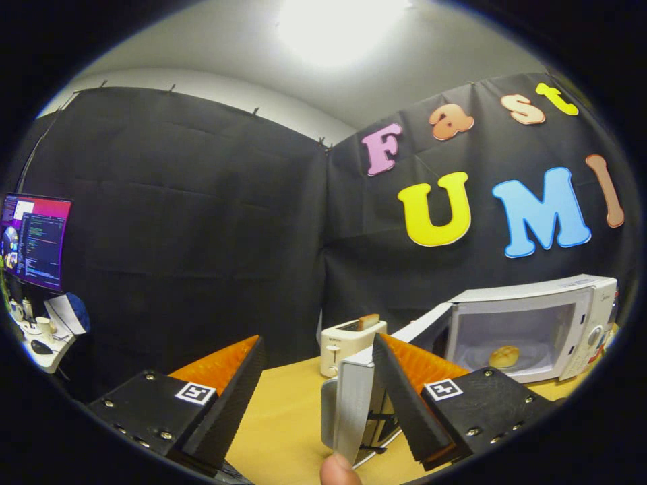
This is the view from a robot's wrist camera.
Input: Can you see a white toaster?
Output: yep
